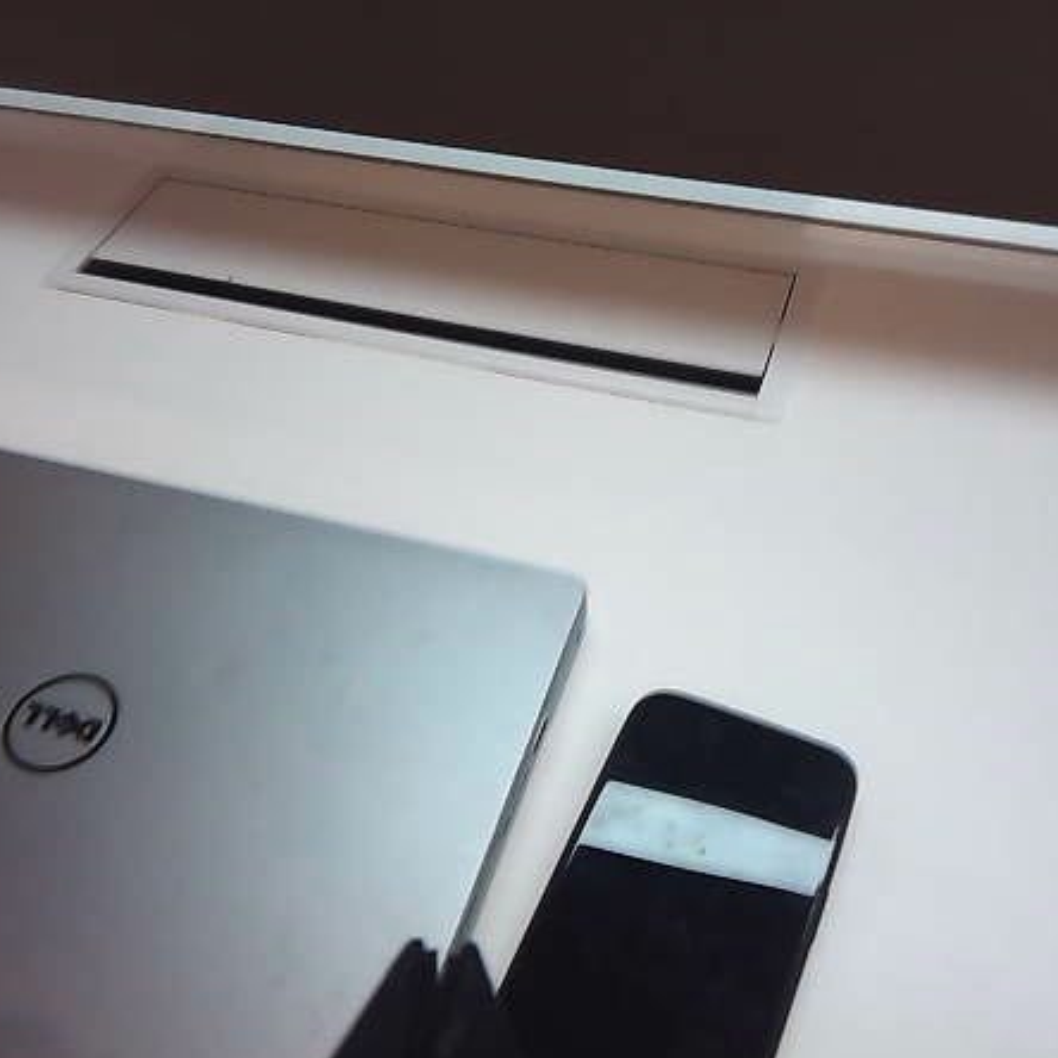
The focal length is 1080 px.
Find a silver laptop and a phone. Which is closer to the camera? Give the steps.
Silver laptop: pixel (196, 749), depth: about 37.6 cm
Phone: pixel (654, 975), depth: about 32.7 cm
Comparison: 32.7 < 37.6
Closer: phone
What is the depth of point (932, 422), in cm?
48.7
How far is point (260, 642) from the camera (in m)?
0.404
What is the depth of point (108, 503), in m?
0.452
